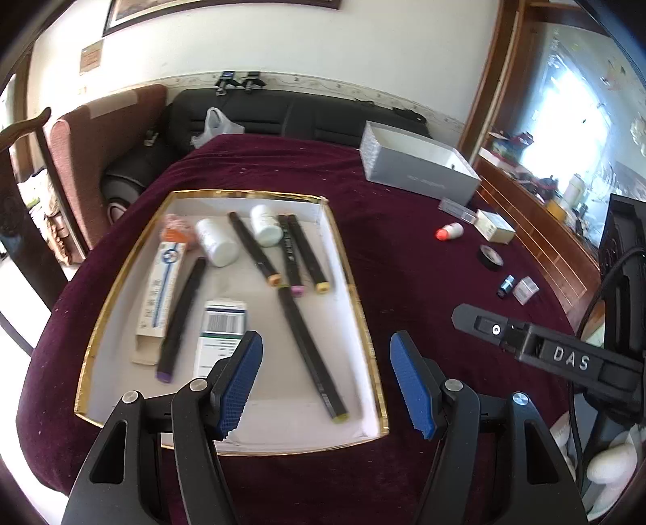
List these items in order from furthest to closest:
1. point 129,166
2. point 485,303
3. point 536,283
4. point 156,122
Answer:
point 156,122
point 129,166
point 536,283
point 485,303

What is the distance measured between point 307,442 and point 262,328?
0.365ft

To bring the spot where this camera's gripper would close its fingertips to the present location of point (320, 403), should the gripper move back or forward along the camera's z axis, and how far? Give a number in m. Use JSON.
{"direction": "forward", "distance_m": 0.051}

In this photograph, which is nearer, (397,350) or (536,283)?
(397,350)

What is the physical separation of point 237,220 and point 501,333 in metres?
0.31

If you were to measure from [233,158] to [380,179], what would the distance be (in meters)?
0.34

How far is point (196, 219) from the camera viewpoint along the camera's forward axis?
316 millimetres

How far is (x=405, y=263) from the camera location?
13.54 inches

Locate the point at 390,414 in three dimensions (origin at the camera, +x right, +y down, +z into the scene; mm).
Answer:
(58, 123, 186)

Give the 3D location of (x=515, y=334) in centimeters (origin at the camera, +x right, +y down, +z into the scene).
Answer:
(10.1, 3.2, 9.9)

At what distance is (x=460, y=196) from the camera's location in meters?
0.54

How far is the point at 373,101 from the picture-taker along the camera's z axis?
141.2cm

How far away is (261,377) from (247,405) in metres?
0.03

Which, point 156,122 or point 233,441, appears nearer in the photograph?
point 233,441

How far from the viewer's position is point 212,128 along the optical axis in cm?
102.9

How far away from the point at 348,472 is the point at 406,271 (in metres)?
0.26

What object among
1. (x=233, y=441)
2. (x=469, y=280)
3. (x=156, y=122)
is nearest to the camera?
(x=233, y=441)

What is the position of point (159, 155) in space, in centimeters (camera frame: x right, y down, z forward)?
(-92.6, -66.5, 105.5)

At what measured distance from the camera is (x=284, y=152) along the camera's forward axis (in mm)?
570

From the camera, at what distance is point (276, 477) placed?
0.430ft

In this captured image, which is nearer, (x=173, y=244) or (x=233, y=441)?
(x=233, y=441)

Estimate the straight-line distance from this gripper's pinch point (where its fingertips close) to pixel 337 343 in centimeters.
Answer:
10.2

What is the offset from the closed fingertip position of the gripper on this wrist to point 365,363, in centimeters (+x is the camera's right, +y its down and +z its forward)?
(3.1, 3.3, 4.6)

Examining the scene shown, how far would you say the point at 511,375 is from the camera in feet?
0.76

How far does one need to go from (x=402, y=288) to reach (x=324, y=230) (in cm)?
12.8

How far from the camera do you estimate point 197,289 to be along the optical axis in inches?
9.27

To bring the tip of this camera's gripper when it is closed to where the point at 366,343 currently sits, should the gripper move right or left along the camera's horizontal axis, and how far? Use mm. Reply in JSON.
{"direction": "right", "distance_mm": 34}
